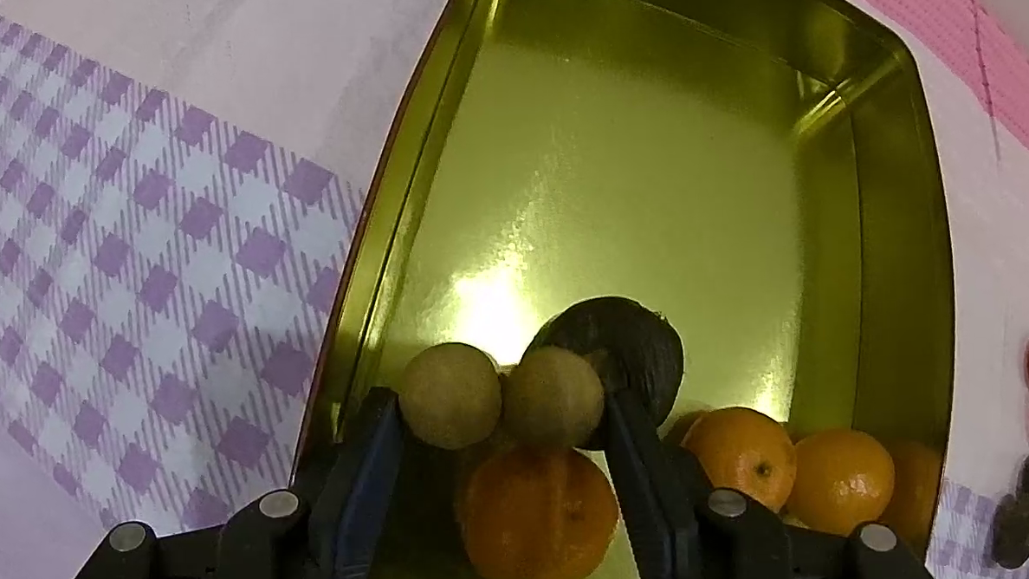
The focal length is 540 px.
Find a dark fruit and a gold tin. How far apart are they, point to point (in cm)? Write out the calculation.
Dark fruit: at (621, 348), depth ≈ 13.1 cm
Gold tin: at (909, 231), depth ≈ 15.7 cm
Difference across the image ≈ 12.5 cm
Depth difference = 15.7 - 13.1 = 2.6 cm
Straight-line distance = √(difference across the image² + depth difference²) = √(12.5² + 2.6²) = 12.8 cm
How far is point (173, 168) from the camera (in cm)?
15.6
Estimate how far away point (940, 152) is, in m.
0.213
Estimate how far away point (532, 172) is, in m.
0.171
